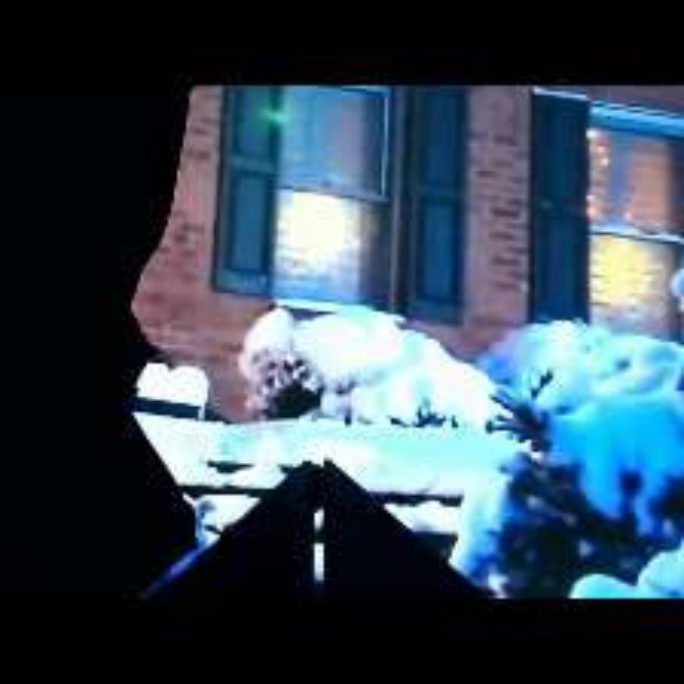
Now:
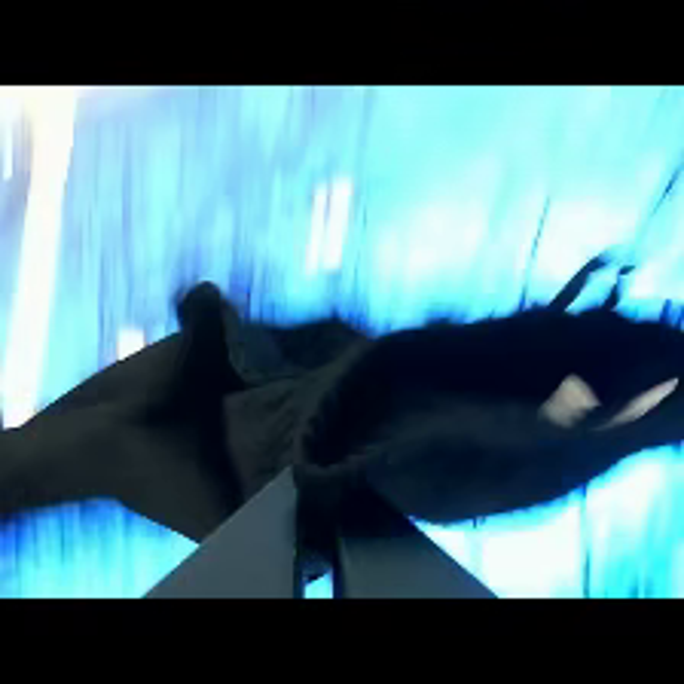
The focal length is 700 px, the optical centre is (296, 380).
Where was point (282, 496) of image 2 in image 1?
on the gripper
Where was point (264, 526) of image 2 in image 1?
on the gripper
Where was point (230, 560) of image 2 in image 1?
on the gripper
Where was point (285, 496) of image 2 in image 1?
on the gripper
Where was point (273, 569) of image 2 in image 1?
on the gripper
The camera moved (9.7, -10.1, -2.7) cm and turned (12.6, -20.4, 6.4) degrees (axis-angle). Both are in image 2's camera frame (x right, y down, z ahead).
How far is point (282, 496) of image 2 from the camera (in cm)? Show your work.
Match in image 1: it moves with the camera, so can't triangulate
Estimated depth: about 14.2 cm
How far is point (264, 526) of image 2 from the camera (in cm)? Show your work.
Match in image 1: it moves with the camera, so can't triangulate
Estimated depth: about 12.6 cm
